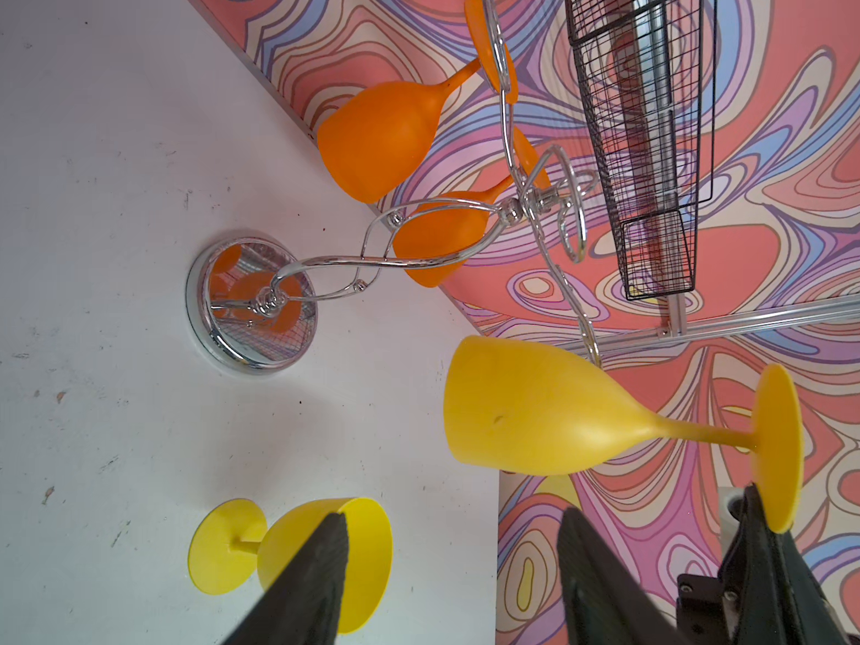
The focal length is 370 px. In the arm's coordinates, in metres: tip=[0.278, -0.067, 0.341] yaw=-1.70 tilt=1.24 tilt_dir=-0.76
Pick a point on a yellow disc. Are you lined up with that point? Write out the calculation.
Yellow disc: at (222, 565)
Going straight down, the gripper lands at: (10, 512)
Offset right in the image ~ 0.151 m
Offset up in the image ~ -0.048 m
Image right, in the arm's axes = (cos(yaw), sin(yaw)) = (cos(-1.70), sin(-1.70)) = (-0.129, -0.992)
Image up, in the arm's axes = (-sin(yaw), cos(yaw)) = (0.992, -0.129)
Move = offset right * image right + offset up * image up = 0.151 * (-0.129, -0.992) + (-0.048) * (0.992, -0.129) = (-0.067, -0.144) m
New position = tip + move = (0.278, -0.067) + (-0.067, -0.144) = (0.211, -0.211) m
Distance to move = sqrt((-0.067)**2 + (-0.144)**2) = 0.159 m
Lined up (within 0.02 m)? 0.159 >= 0.02, so no
